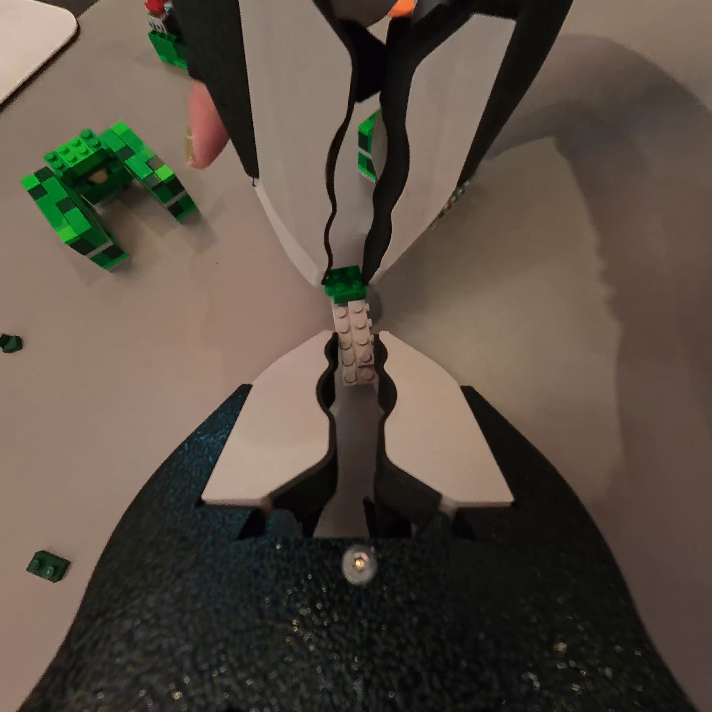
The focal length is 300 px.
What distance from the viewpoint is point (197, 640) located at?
0.136ft

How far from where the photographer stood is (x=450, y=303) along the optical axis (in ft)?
0.59

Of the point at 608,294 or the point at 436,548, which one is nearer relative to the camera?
the point at 436,548

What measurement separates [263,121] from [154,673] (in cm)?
11.2

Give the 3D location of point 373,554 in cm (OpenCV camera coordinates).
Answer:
(0.3, 3.4, 5.1)

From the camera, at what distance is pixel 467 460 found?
0.234 feet

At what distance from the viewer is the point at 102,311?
0.18 metres

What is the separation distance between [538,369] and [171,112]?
1.047ft

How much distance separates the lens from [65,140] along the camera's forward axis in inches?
8.77

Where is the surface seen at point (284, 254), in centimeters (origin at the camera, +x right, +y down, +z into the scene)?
(-4.6, -6.5, 19.2)

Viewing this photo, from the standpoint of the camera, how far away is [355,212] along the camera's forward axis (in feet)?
0.66

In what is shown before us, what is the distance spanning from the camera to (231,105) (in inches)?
3.01

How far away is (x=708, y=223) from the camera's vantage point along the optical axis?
0.19m

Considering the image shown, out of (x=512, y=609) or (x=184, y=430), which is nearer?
(x=512, y=609)

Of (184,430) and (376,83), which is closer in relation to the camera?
(376,83)

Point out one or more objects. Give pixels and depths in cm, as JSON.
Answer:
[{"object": "white tray", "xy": [30, 46], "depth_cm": 24.9}, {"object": "long grey studded plate", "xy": [356, 358], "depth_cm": 14.3}, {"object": "green brick build", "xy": [104, 193], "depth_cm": 19.8}, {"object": "small green plate", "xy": [344, 288], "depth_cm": 14.0}]

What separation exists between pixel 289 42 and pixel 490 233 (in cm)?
16.2

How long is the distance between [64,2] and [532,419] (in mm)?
519
